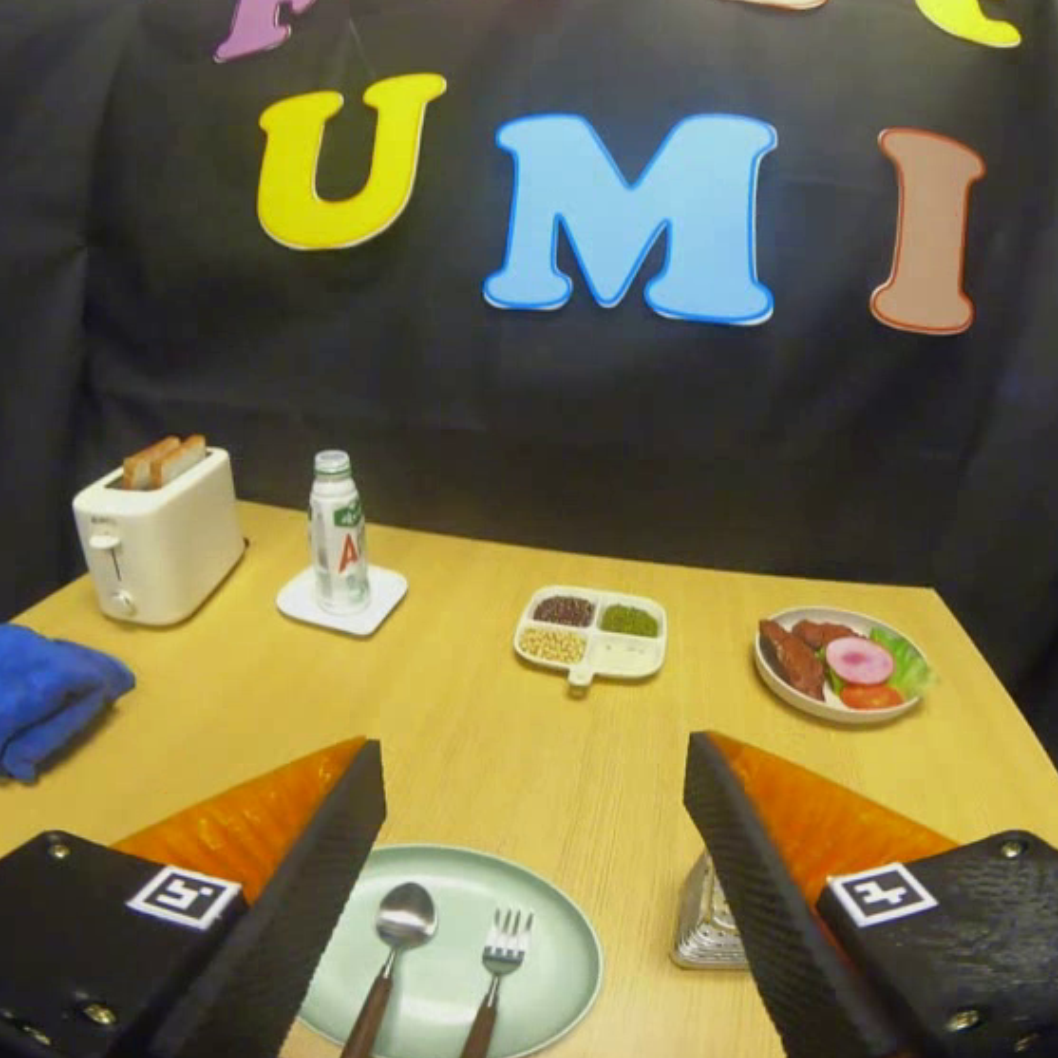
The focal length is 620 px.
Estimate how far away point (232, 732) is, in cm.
43.7
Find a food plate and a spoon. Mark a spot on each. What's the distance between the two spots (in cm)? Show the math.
Food plate: pixel (595, 639), depth ~ 60.7 cm
Spoon: pixel (409, 918), depth ~ 27.9 cm
Offset across the image ~ 17.7 cm
Depth offset = 60.7 - 27.9 = 32.8 cm
Distance = sqrt(offset across the image**2 + depth offset**2) = sqrt(17.7**2 + 32.8**2) = 37.3 cm
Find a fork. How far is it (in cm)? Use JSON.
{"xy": [510, 927], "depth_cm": 28.3}
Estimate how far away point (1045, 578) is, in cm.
61.0
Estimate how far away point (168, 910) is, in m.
0.05
